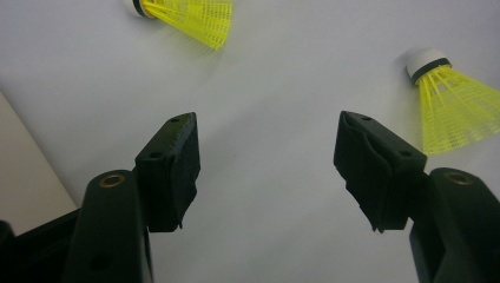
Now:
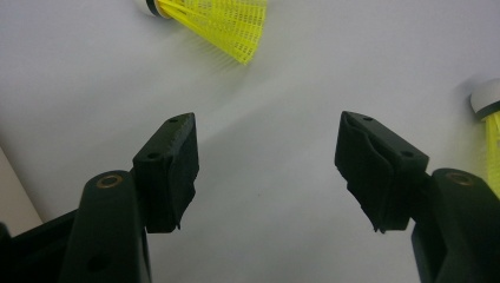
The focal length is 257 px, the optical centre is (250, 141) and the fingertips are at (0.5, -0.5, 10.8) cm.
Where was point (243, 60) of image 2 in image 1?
[215, 47]
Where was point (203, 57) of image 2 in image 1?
[182, 49]
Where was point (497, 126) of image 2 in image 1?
[425, 87]
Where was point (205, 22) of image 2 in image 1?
[183, 19]
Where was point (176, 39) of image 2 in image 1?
[159, 36]
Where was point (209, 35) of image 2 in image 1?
[187, 29]
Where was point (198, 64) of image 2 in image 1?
[179, 54]
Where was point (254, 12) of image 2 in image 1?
[222, 8]
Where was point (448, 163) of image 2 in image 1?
[394, 123]
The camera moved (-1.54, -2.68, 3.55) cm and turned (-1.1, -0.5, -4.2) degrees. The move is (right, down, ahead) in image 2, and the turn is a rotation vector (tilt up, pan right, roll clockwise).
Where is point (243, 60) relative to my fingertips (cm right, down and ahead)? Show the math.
Match in image 1: (215, 47)
Lens distortion: small
Corrected for the turn = (215, 47) rotated by (1.1, 0.5, 4.2) degrees = (224, 39)
Parallax in y = 39 - 60 = -21 px
Pixels from centre = 39 - 141 = -102 px
Depth = (focal length * move down - pixels from centre * move ahead) / parallax = (257 * (-2.68) - (-102) * 3.55) / (-21) = (-688.76 - (-362.1)) / (-21) = -326.66 / (-21) = 15.6 cm
Right of the camera = (x - centre x) * depth / focal length = (243 - 250) * 15.6 / 257 = -0.4 cm
Down from the camera = (y - centre y) * depth / focal length = (60 - 141) * 15.6 / 257 = -4.9 cm
Offset = (right, down, depth) - fingertips = (-0.4, -4.9, 15.6) - (0.5, -0.5, 10.8) = (-0.9, -4.4, 4.8) cm
Between the fingers? no
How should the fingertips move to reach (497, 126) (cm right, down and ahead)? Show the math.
Match in image 1: (425, 87)
Lens distortion: small
Corrected for the turn = (425, 87) rotated by (1.1, 0.5, 4.2) degrees = (433, 95)
Parallax in x = 433 - 497 = -64 px
Pixels from centre = 433 - 250 = 183 px
Depth = (focal length * move right - pixels from centre * move ahead) / parallax = (257 * (-1.54) - 183 * 3.55) / (-64) = (-395.78 - 649.65) / (-64) = -1045.43 / (-64) = 16.3 cm
Right of the camera = (x - centre x) * depth / focal length = (497 - 250) * 16.3 / 257 = 15.7 cm
Down from the camera = (y - centre y) * depth / focal length = (126 - 141) * 16.3 / 257 = -1.0 cm
Offset = (right, down, depth) - fingertips = (15.7, -1.0, 16.3) - (0.5, -0.5, 10.8) = (15.2, -0.5, 5.5) cm
Between the fingers? no
